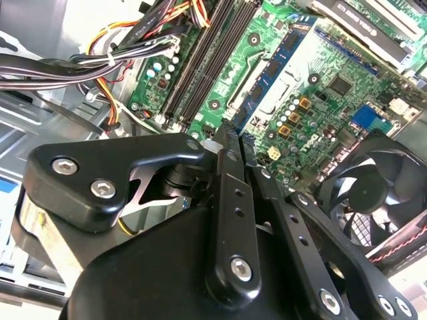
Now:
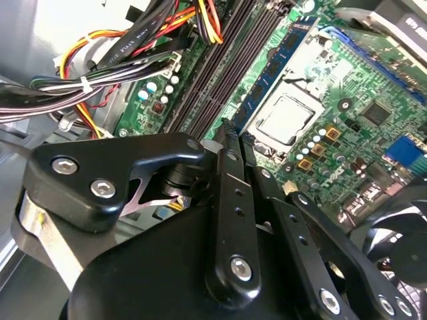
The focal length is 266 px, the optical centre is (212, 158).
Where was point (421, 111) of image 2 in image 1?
[376, 82]
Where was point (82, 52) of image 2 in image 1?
[102, 39]
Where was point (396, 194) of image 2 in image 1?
[355, 148]
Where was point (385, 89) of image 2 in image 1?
[346, 65]
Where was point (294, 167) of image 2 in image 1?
[276, 133]
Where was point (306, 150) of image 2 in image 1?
[284, 117]
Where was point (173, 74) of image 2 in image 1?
[174, 55]
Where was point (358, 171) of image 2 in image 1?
[329, 135]
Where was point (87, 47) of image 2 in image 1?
[106, 35]
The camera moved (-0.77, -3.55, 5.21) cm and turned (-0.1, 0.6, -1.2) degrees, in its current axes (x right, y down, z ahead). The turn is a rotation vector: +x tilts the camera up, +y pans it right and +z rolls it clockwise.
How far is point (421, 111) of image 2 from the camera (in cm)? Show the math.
Same point in image 1: (376, 82)
Lens distortion: small
Corrected for the turn = (376, 82) rotated by (0.1, -0.6, 1.2) degrees = (374, 85)
Parallax in x = 374 - 421 = -47 px
Pixels from centre = 374 - 212 = 162 px
Depth = (focal length × move right - pixels from centre × move ahead) / parallax = (266 × (-0.77) - 162 × 5.21) / (-47) = (-204.82 - 844.02) / (-47) = -1048.84 / (-47) = 22.3 cm
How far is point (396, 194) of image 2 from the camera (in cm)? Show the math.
Same point in image 1: (355, 148)
Lens distortion: small
Corrected for the turn = (355, 148) rotated by (0.1, -0.6, 1.2) degrees = (352, 151)
Parallax in x = 352 - 396 = -44 px
Pixels from centre = 352 - 212 = 140 px
Depth = (focal length × move right - pixels from centre × move ahead) / parallax = (266 × (-0.77) - 140 × 5.21) / (-44) = (-204.82 - 729.4) / (-44) = -934.22 / (-44) = 21.2 cm
